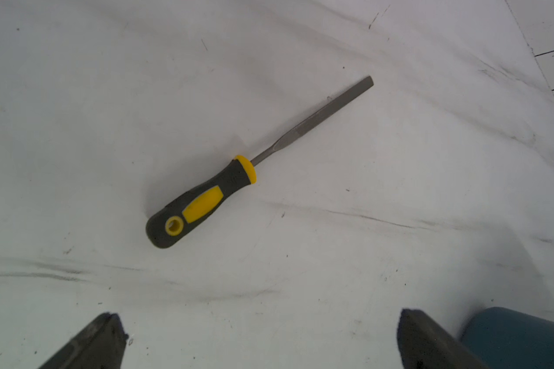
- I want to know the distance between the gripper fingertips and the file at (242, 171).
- 7.6 centimeters.
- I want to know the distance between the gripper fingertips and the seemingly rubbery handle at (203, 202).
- 6.2 centimeters.
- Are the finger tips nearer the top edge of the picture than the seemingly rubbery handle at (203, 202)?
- No.
